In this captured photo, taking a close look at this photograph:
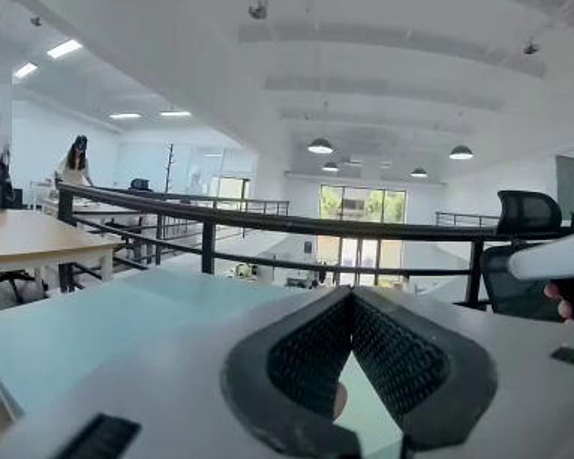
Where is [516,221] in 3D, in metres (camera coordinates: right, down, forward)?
(0.819, 0.018, 0.565)

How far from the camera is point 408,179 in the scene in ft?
19.963

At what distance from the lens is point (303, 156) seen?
6905 millimetres

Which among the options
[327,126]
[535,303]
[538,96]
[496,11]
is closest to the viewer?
[535,303]

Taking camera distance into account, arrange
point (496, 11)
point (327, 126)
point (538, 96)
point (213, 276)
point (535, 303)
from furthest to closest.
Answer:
point (327, 126) > point (538, 96) > point (496, 11) > point (213, 276) > point (535, 303)

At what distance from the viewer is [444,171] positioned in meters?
5.605

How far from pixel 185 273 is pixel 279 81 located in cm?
475.4

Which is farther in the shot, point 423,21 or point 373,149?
point 373,149

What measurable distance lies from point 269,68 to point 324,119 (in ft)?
6.817

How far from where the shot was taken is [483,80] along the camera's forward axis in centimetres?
257.6

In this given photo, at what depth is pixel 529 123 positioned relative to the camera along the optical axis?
2.561 metres

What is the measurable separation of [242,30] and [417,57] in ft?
10.157

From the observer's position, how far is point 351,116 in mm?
5169

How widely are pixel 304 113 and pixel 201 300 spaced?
18.936 ft

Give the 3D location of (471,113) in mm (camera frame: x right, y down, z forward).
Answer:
(4215, -2589, 3611)

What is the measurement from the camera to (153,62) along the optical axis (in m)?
1.979

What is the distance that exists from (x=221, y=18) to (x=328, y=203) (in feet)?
17.476

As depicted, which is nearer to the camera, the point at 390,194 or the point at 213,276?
the point at 213,276

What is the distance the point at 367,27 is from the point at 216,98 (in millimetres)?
2650

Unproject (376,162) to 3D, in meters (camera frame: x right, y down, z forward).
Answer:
(2.633, -1.949, 6.123)

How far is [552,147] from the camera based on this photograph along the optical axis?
2156mm

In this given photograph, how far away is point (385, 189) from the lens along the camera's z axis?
6.261 m

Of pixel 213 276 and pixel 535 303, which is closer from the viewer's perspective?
pixel 535 303
